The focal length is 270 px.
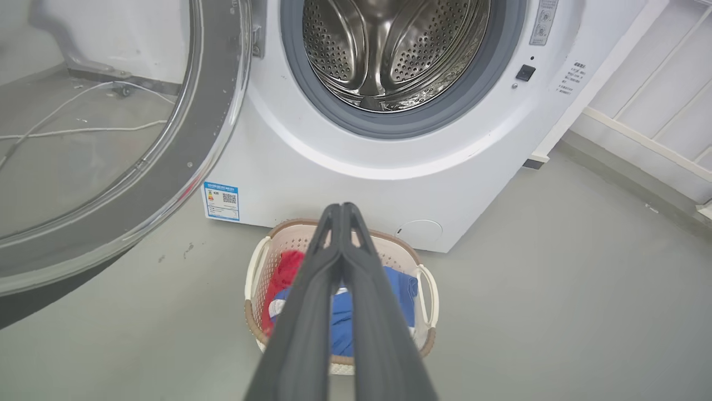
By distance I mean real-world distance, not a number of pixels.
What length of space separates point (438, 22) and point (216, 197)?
0.706 m

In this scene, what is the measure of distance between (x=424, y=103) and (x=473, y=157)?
13.4cm

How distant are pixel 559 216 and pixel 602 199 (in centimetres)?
41.1

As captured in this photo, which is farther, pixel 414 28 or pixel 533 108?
pixel 414 28

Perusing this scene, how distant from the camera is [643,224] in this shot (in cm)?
114.6

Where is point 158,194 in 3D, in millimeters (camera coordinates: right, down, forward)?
(-201, 1, 278)

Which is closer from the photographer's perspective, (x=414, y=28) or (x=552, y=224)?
(x=414, y=28)

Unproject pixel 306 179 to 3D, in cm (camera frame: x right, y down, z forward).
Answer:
(-9.2, -2.8, 53.9)

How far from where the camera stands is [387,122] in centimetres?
48.9

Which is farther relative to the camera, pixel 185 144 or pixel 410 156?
pixel 410 156

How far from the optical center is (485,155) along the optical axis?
1.651ft

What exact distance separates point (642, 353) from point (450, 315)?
0.550 metres

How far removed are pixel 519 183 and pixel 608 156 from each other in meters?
0.859

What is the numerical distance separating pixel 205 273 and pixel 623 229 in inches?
59.50

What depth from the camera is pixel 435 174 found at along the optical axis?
53.2cm

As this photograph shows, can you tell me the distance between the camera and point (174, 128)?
0.295 metres

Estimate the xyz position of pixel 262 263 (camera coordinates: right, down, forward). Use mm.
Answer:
(-153, 117, 459)

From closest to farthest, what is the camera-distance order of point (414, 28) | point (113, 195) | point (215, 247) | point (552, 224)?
point (113, 195) → point (215, 247) → point (414, 28) → point (552, 224)

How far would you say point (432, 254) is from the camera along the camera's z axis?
0.749 metres

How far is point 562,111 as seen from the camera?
0.441 meters

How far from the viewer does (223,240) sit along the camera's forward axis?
62.3cm

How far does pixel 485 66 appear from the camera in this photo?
41.9cm

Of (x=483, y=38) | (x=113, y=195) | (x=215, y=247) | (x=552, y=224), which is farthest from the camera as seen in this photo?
(x=552, y=224)
